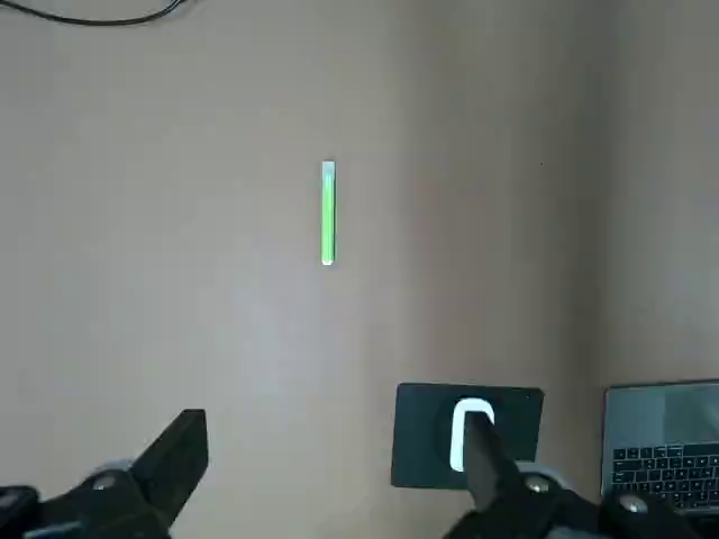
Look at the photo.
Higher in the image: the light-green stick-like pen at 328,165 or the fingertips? In the image, the light-green stick-like pen at 328,165 appears higher than the fingertips.
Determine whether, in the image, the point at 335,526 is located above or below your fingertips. The point at 335,526 appears below the fingertips in the image.
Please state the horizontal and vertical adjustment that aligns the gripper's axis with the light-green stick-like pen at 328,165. Move the gripper 41mm left and 139mm up.
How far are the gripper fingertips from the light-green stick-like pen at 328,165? The light-green stick-like pen at 328,165 is 447mm away.
